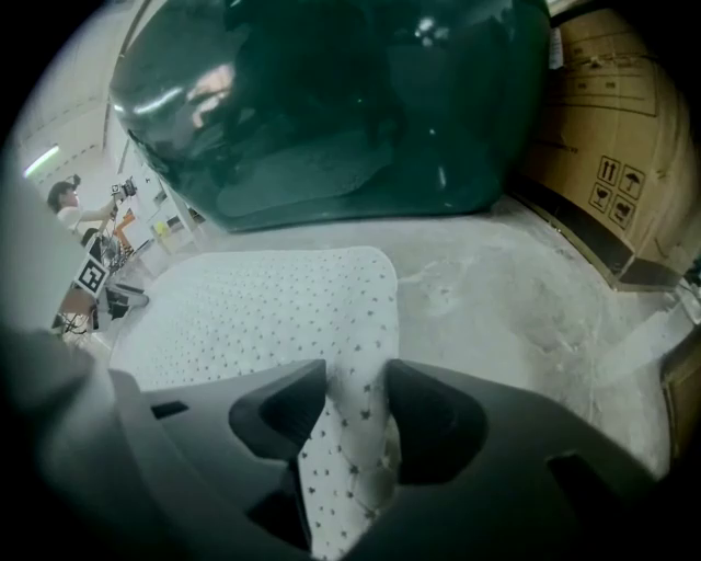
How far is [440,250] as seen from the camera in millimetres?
208

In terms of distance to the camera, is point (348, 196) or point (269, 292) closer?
point (269, 292)

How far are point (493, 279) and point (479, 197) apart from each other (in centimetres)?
16.8

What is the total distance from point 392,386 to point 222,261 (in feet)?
1.183

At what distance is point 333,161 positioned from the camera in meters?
0.215

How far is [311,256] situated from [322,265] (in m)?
0.033

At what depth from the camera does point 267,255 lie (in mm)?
254

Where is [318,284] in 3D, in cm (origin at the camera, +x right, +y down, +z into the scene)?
(-4.2, 0.5, 18.4)

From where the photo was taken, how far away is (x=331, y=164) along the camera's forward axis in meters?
0.219

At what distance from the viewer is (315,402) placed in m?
0.091

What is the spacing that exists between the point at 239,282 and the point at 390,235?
242 millimetres

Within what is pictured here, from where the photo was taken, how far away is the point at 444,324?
5.28 inches

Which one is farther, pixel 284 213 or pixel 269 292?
pixel 284 213

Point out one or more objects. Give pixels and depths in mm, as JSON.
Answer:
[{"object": "mat", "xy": [253, 302], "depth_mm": 180}]

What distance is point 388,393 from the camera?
10.3 cm

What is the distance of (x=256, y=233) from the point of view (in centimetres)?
35.3

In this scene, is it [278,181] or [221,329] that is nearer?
[221,329]

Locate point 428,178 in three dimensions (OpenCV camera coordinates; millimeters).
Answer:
(112, -155, 216)
